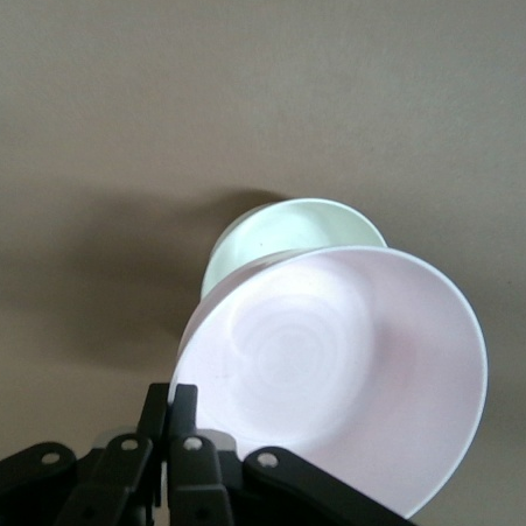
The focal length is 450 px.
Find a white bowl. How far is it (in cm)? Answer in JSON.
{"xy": [292, 224], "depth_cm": 28.2}
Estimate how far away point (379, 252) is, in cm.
16.7
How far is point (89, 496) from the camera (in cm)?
9.3
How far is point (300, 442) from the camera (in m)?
0.21
